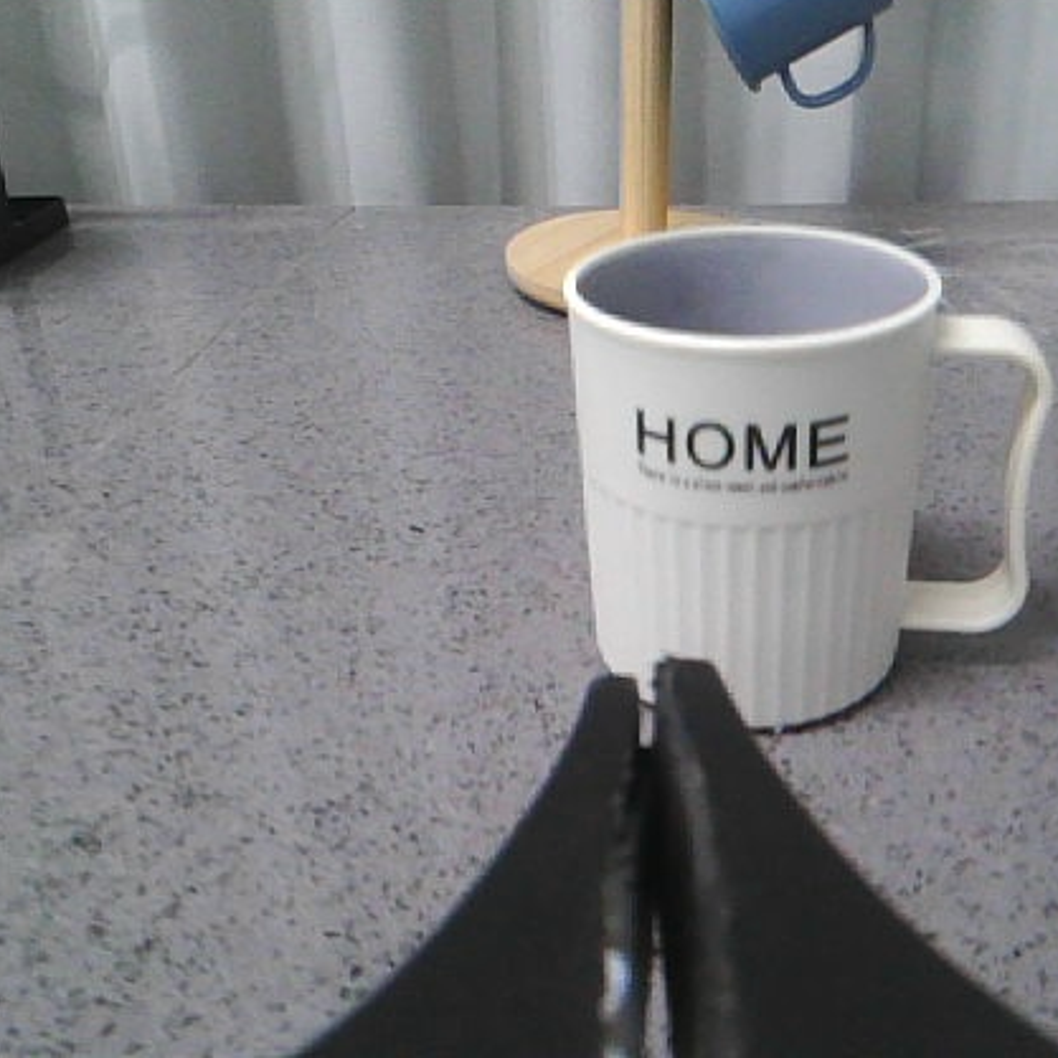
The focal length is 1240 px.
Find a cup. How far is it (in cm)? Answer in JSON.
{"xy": [749, 359], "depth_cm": 23.2}
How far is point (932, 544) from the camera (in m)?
0.348
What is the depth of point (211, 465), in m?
0.406
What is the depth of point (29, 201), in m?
0.663
